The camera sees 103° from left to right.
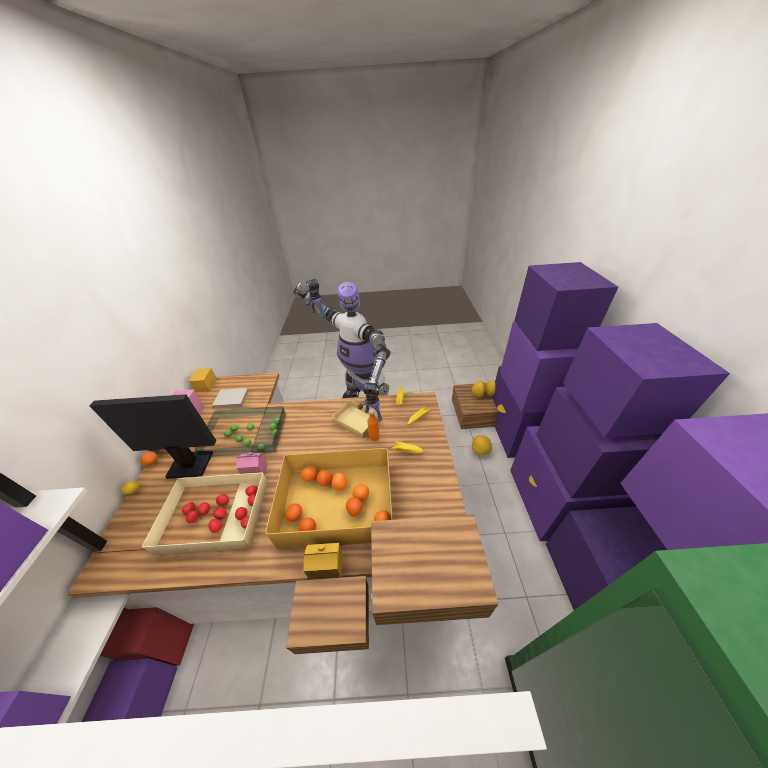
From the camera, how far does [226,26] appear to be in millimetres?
2082

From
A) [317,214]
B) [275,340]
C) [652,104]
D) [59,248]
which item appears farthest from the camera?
[317,214]

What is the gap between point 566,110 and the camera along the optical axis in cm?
243.6

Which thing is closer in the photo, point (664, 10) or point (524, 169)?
point (664, 10)

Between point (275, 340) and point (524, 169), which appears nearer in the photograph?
point (524, 169)

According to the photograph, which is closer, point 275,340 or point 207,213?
point 207,213

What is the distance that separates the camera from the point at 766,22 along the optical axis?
1.20m

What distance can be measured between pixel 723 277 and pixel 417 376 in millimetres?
2705

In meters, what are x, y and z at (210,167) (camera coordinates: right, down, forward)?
(-1.736, -2.167, 3.028)

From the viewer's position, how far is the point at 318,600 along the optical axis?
123.6 cm

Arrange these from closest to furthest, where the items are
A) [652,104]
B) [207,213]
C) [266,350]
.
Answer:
1. [652,104]
2. [207,213]
3. [266,350]

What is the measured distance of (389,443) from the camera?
1.99 m

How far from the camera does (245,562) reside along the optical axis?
58.62 inches

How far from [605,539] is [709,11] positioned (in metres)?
2.68

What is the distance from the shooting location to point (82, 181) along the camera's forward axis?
1.67 m

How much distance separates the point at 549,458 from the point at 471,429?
1039 mm

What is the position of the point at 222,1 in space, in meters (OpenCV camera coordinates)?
(-0.897, -2.124, 1.680)

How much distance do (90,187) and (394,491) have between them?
2442 mm

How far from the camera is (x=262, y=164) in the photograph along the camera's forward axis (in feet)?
14.61

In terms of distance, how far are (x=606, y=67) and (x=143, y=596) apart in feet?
13.90

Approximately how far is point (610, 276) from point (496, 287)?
6.867 feet

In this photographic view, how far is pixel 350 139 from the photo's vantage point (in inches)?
169.74

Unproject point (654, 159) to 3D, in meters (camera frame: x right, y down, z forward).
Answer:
(1.533, -1.273, 1.715)
